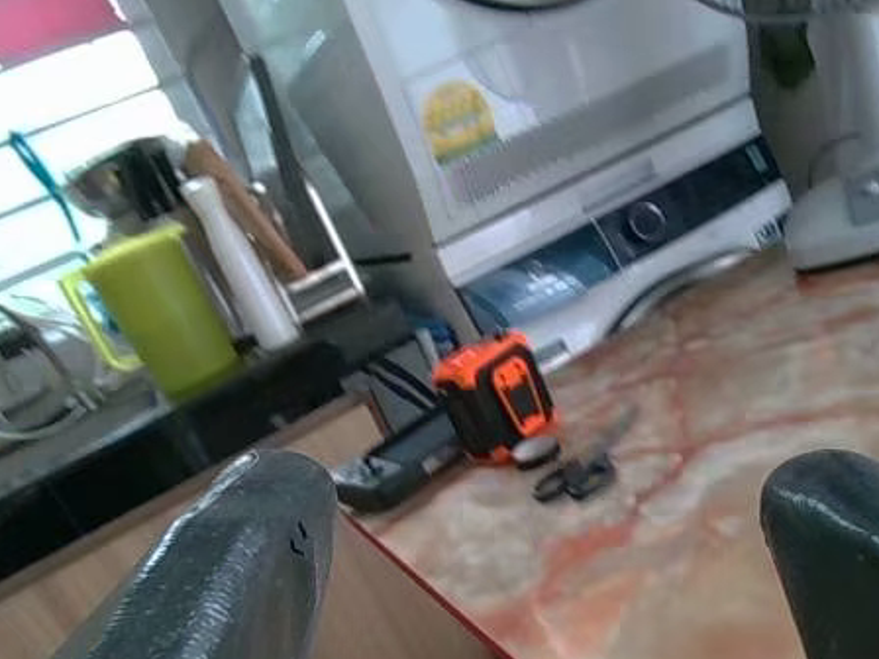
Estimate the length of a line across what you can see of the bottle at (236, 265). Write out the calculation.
True size ≈ 22.8 cm
Edges: (186, 181), (284, 344)
Apparent size = √((284 - 186)² + (344 - 181)²) = 190 px
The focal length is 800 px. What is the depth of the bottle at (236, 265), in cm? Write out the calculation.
Distance from the camera = focal length · true size / apparent size = 800 · 22.8 / 190 = 96.0 cm
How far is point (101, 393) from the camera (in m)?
1.251
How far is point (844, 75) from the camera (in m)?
0.829
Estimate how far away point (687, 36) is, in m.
1.047
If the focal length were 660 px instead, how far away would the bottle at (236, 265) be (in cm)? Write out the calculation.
Distance from the camera = focal length · true size / apparent size = 660 · 22.8 / 190 = 79.2 cm
